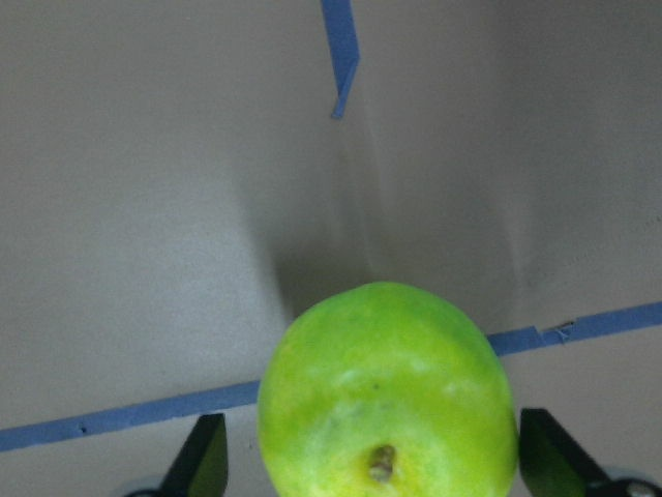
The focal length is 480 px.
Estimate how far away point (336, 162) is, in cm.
17.5
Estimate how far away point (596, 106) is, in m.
0.170
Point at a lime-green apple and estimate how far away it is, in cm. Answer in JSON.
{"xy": [385, 399], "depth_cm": 12.2}
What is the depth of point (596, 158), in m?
0.174
